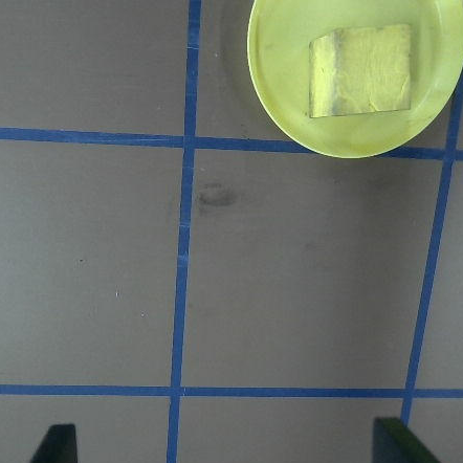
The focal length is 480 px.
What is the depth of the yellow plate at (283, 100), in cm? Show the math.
Physical span ≈ 17.7 cm
Edge pixels: (251, 79), (459, 79)
Span in pixels = 459 - 251 = 208 px
Distance from the camera = focal length × physical span / span in pixels = 480 × 17.7 / 208 = 40.8 cm
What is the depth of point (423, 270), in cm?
46.4
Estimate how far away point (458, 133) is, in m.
0.436
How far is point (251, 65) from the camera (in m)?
0.394
